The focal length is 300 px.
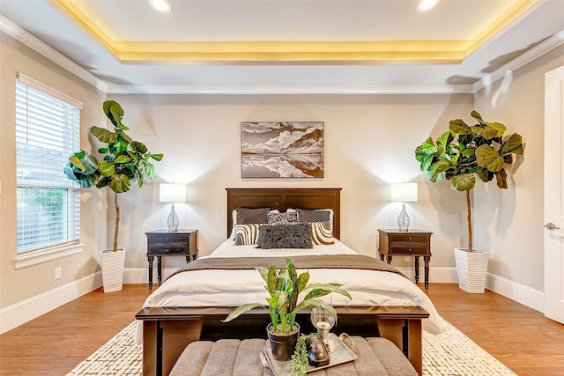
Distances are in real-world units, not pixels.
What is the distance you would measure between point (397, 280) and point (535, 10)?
256cm

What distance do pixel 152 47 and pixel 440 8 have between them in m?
3.12

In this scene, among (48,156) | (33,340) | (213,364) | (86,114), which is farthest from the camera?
(86,114)

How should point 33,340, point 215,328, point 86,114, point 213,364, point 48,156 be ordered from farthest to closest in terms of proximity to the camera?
point 86,114 → point 48,156 → point 33,340 → point 215,328 → point 213,364

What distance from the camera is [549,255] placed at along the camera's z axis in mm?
2918

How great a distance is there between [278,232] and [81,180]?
2.36 m

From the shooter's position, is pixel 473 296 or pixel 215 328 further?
pixel 473 296

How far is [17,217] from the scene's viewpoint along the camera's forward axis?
2.82 m

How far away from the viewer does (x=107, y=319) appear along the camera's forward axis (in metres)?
2.96

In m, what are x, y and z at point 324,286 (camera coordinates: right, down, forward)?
(0.22, 0.50, 1.52)

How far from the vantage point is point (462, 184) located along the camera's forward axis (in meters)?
3.58

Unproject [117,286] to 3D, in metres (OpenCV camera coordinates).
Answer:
(-2.09, 1.25, 3.82)

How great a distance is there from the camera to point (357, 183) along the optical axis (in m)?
4.29

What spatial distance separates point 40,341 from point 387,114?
180 inches

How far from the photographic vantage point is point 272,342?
146cm

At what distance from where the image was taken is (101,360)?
87.5 inches

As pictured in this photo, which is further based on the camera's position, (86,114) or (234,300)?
(86,114)

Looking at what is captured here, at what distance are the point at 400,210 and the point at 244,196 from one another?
222 cm

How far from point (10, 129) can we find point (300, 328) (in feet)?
10.1

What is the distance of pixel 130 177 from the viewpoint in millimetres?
3797

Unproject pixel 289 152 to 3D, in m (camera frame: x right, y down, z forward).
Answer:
(0.11, -0.50, 4.28)

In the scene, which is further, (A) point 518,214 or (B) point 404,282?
(A) point 518,214

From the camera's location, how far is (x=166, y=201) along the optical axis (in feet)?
12.8
